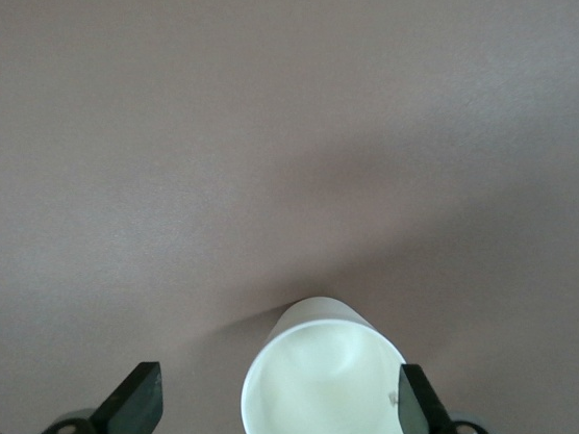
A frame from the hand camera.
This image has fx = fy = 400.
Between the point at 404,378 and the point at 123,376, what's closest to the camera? When the point at 404,378 and the point at 123,376 are compared by distance to the camera, the closer is the point at 404,378.
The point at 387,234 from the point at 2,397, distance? From the point at 387,234 to the point at 2,397 it is 0.26 m.
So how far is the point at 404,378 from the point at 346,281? distance from the point at 404,378 to the point at 346,281 is roughly 0.12 m
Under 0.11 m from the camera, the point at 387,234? no
